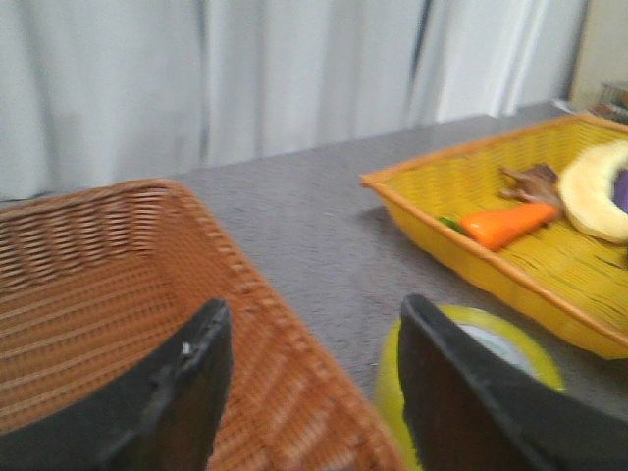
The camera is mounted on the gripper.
Q1. In this picture, how far from the camera is point (376, 199)?
A1. Depth: 578 millimeters.

Q2. In this picture, how far from the camera is point (311, 149)?
A2. Depth: 694 millimeters.

Q3. In this picture, how far from the camera is point (242, 407)?
A3. Depth: 308 millimeters.

